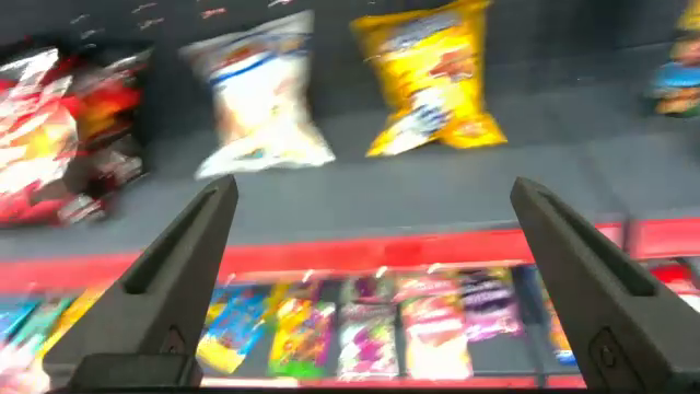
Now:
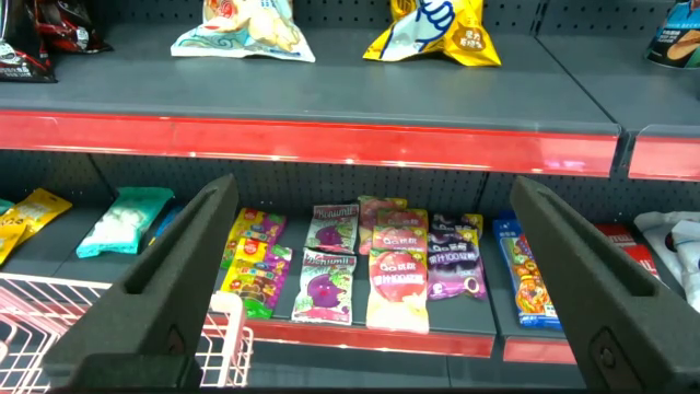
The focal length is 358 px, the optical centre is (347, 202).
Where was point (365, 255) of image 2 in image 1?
[402, 304]
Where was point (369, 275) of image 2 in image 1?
[408, 324]
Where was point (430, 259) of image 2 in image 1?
[465, 301]
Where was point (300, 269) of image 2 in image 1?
[344, 324]
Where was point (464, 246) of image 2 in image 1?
[496, 284]
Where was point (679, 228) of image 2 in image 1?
out of view
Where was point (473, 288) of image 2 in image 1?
[510, 327]
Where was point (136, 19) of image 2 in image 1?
[171, 128]
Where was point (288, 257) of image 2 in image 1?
[332, 312]
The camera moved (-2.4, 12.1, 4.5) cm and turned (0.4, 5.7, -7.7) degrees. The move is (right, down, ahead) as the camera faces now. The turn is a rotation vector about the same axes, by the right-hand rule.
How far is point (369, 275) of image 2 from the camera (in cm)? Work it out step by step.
Same point in image 1: (408, 324)
Lens distortion: small
With the camera's turn undone = (408, 324) rotated by (-0.4, -5.7, 7.7) degrees = (355, 330)
Disparity in y = 330 - 275 = 55 px
Pixels from centre = 330 - 202 = 128 px
Depth = (focal length * move down - pixels from centre * move ahead) / disparity = (358 * 12.1 - 128 * 4.5) / 55 = (4331.8 - 576) / 55 = 3755.8 / 55 = 68.3 cm
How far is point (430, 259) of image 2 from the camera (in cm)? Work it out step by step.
Same point in image 1: (465, 301)
Lens distortion: small
With the camera's turn undone = (465, 301) rotated by (-0.4, -5.7, 7.7) degrees = (413, 313)
Disparity in y = 313 - 259 = 54 px
Pixels from centre = 313 - 202 = 111 px
Depth = (focal length * move down - pixels from centre * move ahead) / disparity = (358 * 12.1 - 111 * 4.5) / 54 = (4331.8 - 499.5) / 54 = 3832.3 / 54 = 71.0 cm
